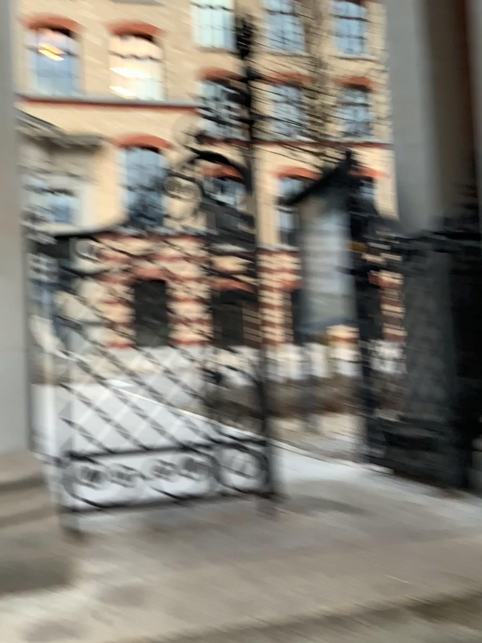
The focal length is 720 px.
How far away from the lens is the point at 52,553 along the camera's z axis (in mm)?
1929

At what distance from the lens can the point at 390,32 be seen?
3553 millimetres

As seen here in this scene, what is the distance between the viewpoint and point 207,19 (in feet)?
9.28

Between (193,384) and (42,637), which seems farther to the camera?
(193,384)

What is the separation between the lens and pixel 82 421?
103 inches

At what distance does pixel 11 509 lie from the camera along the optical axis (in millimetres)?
1995

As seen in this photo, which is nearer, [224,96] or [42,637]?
[42,637]

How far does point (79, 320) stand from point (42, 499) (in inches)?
31.4

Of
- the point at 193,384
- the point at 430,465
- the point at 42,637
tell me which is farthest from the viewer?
the point at 430,465

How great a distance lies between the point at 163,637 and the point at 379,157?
2.68 m

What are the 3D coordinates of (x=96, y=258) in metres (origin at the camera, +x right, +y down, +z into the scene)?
(-0.54, -0.23, 2.69)

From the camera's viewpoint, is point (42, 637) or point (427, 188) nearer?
point (42, 637)

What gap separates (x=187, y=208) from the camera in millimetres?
2792

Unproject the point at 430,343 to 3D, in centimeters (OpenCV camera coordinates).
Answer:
(88, 10, 337)

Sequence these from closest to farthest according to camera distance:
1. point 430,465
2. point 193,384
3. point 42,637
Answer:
point 42,637 → point 193,384 → point 430,465

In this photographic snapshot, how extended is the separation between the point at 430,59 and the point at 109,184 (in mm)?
1734

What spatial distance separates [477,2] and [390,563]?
2196 mm

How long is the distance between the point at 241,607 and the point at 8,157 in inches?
55.6

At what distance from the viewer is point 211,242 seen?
2802 mm

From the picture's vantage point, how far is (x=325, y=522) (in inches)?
98.2

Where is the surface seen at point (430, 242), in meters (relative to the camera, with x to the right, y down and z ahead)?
(0.82, -0.34, 3.16)

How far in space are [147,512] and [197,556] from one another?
1.80 feet

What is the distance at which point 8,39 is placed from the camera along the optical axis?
2.14m
